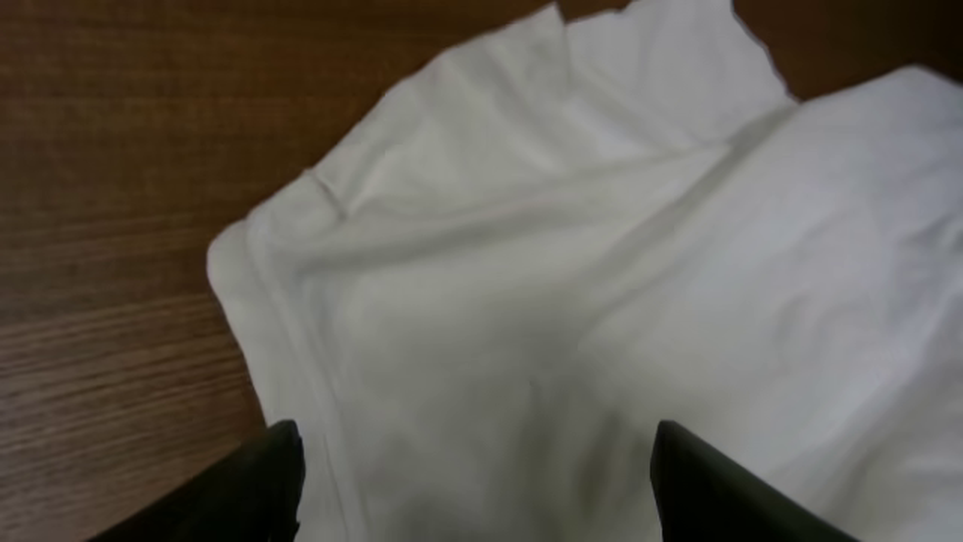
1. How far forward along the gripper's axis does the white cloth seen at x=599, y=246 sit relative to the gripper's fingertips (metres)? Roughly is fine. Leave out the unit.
0.12
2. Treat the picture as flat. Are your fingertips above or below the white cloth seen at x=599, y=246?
below
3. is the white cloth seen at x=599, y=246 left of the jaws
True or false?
false
